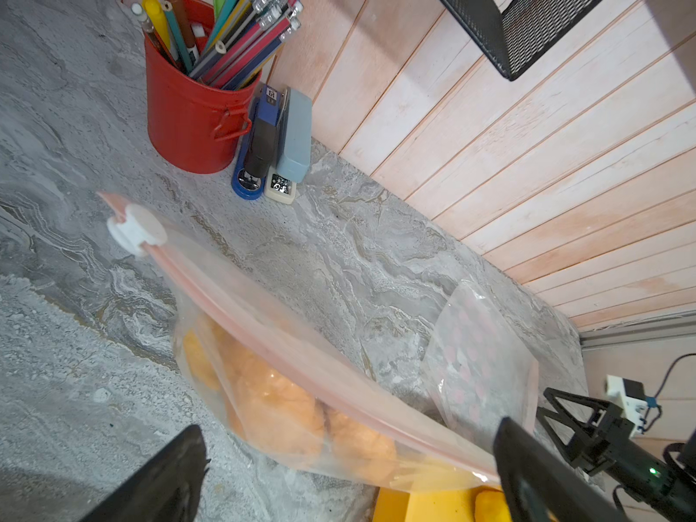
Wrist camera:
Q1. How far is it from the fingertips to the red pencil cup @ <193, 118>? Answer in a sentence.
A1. The gap between the jaw tips and the red pencil cup @ <193, 118> is about 281mm.

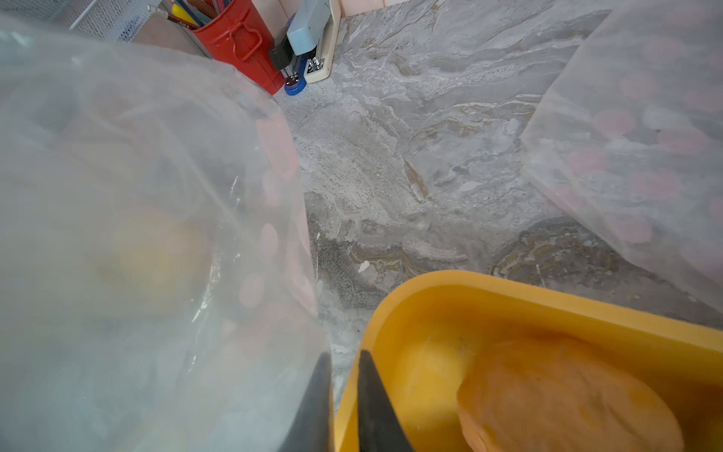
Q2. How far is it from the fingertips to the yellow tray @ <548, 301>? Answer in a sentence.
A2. The gap between the jaw tips and the yellow tray @ <548, 301> is about 97mm.

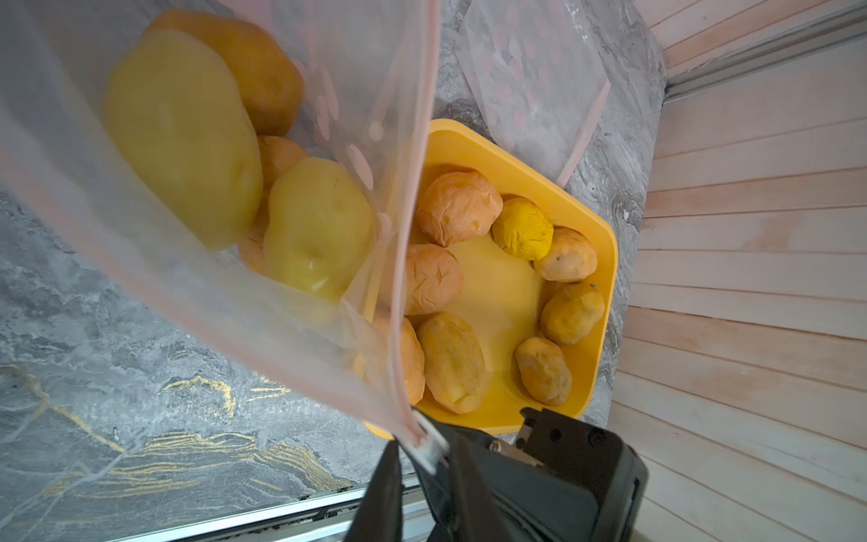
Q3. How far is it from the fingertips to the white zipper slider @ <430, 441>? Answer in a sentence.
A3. The gap between the jaw tips and the white zipper slider @ <430, 441> is about 5mm.

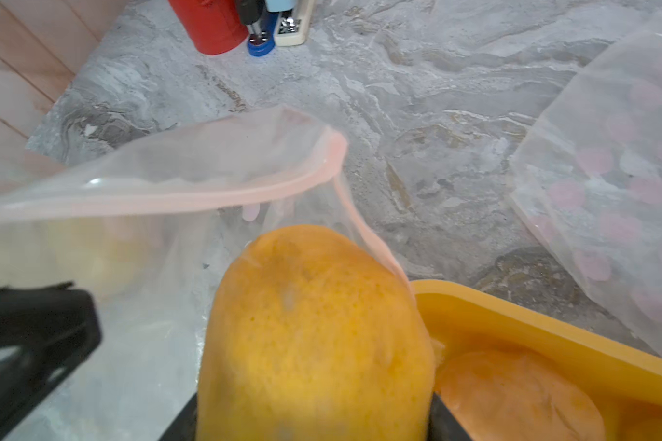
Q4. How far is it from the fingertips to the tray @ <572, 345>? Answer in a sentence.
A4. The gap between the jaw tips and the tray @ <572, 345> is about 151mm.

